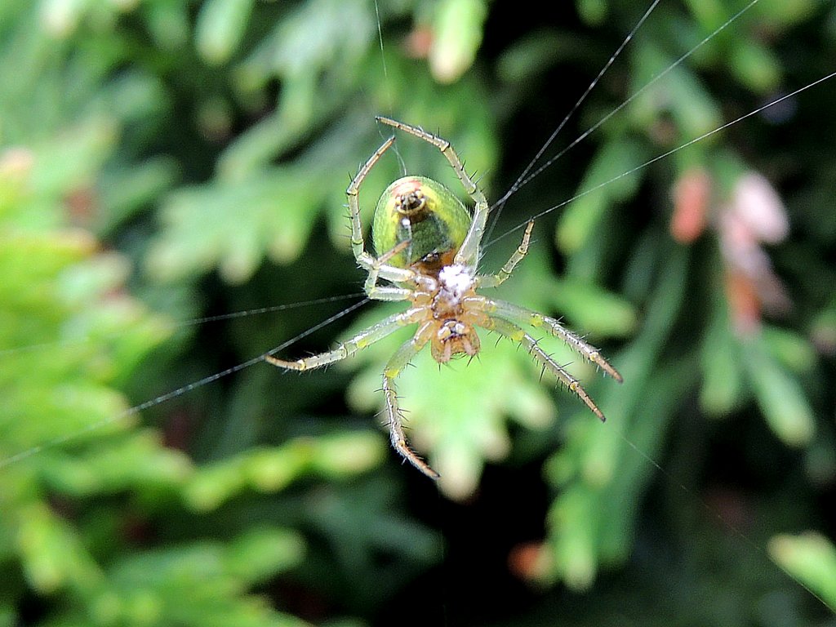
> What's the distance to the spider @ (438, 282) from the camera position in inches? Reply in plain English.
2.3 in, roughly.
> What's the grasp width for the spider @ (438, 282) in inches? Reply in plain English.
Probably around 0.5 in.
